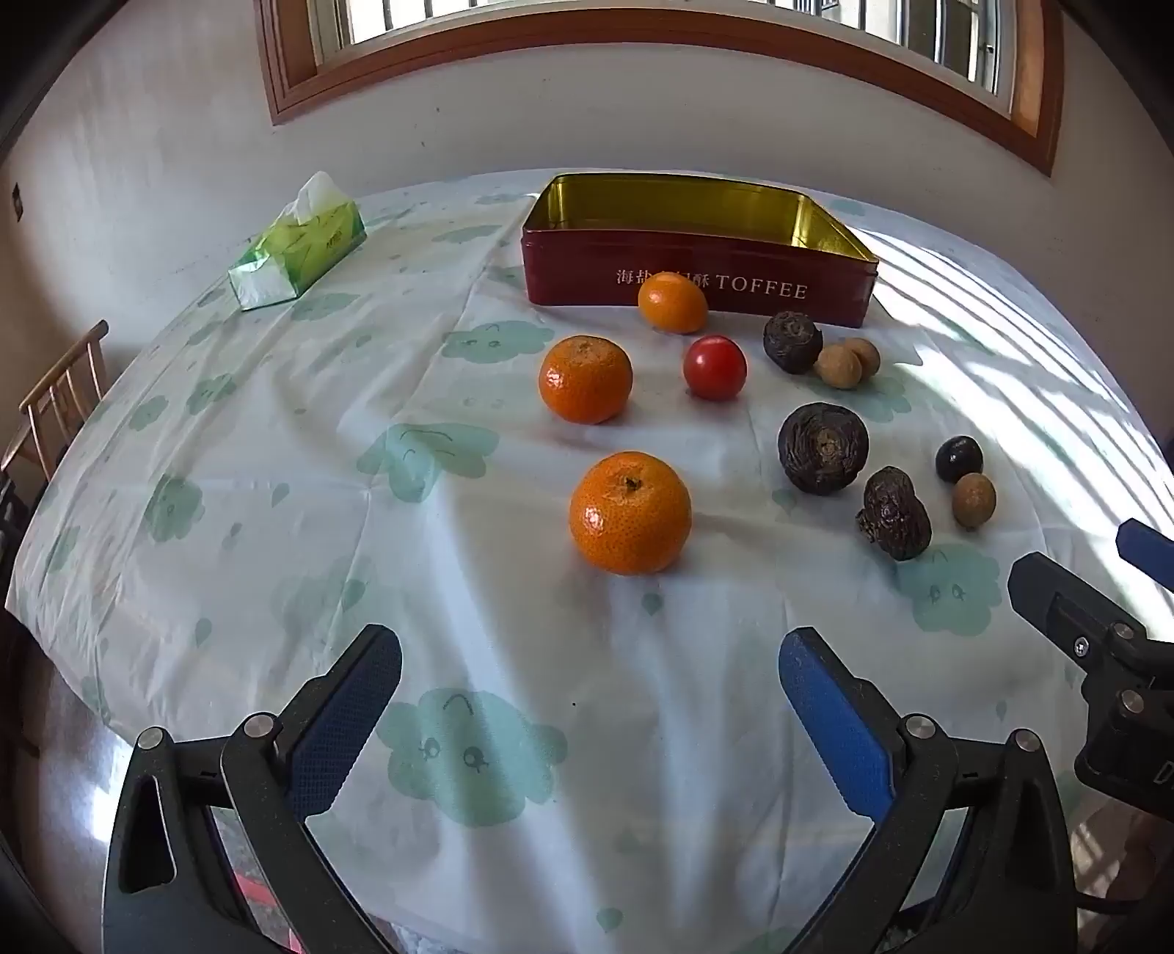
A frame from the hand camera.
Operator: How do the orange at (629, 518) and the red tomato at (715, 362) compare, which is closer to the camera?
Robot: That would be the orange.
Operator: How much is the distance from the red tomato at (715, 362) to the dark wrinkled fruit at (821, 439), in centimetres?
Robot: roughly 5.9 cm
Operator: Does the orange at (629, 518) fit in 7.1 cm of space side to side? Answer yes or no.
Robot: Yes.
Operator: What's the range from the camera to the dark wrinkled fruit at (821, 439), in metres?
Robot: The depth is 0.163 m.
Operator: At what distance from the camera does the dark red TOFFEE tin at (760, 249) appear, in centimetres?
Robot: 22.5 cm or so.
